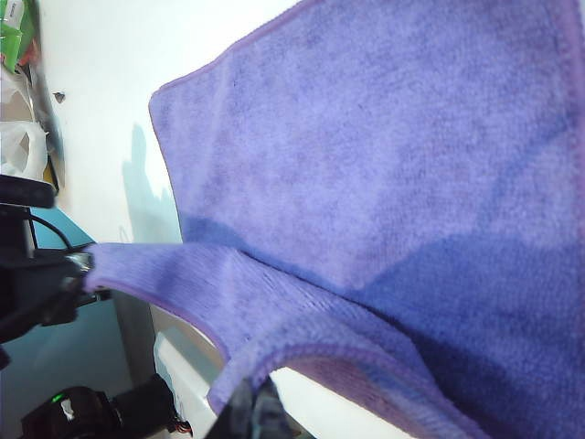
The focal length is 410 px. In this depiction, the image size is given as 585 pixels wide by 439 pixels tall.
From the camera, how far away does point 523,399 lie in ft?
0.469

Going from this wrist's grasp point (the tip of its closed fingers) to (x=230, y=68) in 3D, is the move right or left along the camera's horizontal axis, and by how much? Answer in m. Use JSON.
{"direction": "left", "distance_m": 0.029}

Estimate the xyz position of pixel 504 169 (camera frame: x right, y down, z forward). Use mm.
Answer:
(64, -15, 131)

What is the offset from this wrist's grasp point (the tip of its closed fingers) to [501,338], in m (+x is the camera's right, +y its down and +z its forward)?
(0.079, 0.004, 0.048)

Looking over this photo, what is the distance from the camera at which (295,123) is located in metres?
0.206

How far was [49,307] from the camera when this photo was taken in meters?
0.304

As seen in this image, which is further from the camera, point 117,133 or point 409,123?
point 117,133

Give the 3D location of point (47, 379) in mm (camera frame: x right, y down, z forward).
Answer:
(-1872, 1206, 3125)

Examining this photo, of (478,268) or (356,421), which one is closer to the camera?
(478,268)

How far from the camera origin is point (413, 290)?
171 millimetres

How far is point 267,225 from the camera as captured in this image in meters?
0.247

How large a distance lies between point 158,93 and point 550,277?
0.294m

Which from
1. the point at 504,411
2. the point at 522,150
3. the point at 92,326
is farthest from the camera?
the point at 92,326

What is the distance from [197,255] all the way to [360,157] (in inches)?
5.23

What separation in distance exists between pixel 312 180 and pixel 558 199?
111 millimetres

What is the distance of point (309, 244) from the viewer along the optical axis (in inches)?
8.70

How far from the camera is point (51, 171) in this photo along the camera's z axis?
81.2 cm

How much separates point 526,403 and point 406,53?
0.128m

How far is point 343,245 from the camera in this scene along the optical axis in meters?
0.200

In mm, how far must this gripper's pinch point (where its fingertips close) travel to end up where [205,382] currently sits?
376

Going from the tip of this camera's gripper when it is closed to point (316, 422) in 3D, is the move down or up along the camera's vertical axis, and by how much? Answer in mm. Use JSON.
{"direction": "down", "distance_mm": 89}

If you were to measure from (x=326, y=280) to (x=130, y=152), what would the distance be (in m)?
0.305

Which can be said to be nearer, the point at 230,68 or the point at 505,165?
the point at 505,165

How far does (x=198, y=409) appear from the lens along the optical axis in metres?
0.445

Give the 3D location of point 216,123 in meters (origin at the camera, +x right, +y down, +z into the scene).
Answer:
(-0.051, -0.060, 0.262)

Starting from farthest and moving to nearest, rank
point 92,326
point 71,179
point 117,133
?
1. point 92,326
2. point 71,179
3. point 117,133

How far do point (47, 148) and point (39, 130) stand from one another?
69 millimetres
